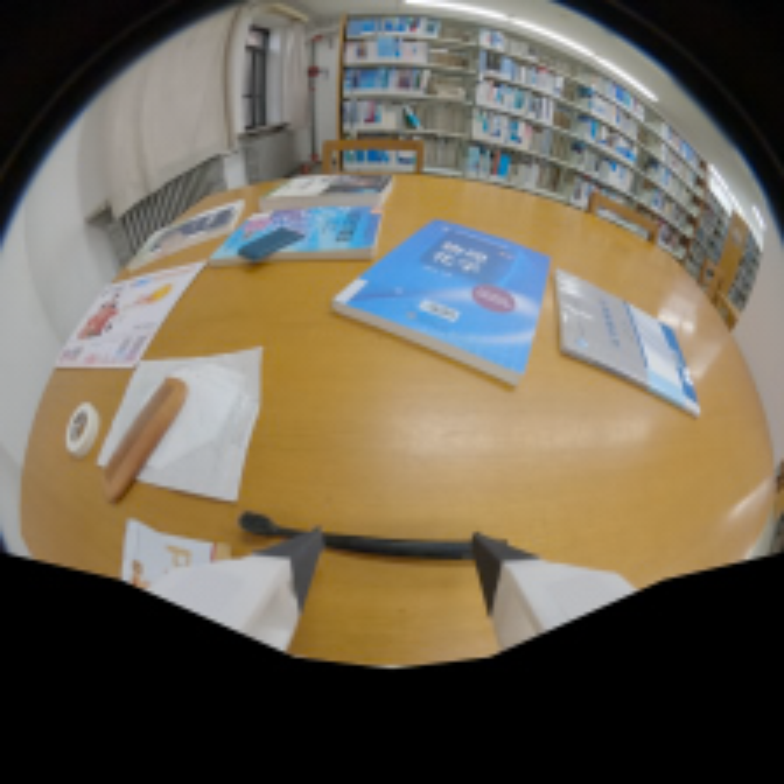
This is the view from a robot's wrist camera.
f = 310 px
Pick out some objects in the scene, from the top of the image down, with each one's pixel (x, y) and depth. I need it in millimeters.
wooden chair: [334, 148]; 833 mm
blue textbook: [327, 232]; 409 mm
blue textbook: [470, 295]; 324 mm
light blue book: [614, 334]; 314 mm
white paper sheet: [201, 453]; 210 mm

